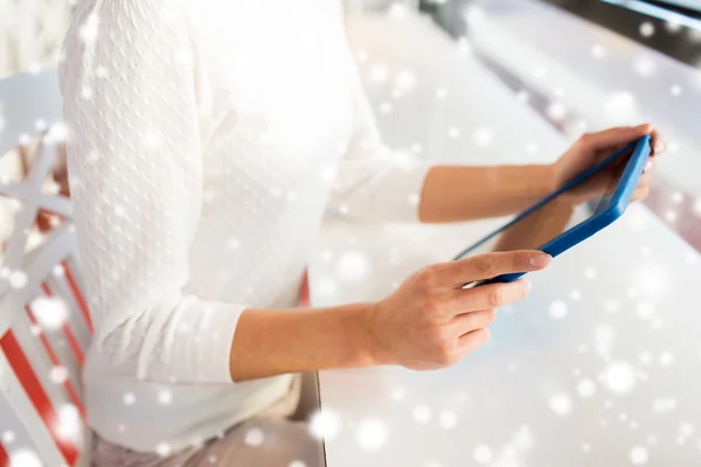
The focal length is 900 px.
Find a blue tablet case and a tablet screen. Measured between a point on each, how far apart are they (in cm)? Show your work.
Blue tablet case: at (591, 222), depth ~ 71.3 cm
Tablet screen: at (556, 214), depth ~ 93.3 cm
Gap across the image ~ 2.5 cm
Depth gap = 93.3 - 71.3 = 22.0 cm
Total distance = sqrt(gap across the image**2 + depth gap**2) = sqrt(2.5**2 + 22.0**2) = 22.1 cm
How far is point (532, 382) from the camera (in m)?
0.88
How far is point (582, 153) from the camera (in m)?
1.04
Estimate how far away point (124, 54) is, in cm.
81.9
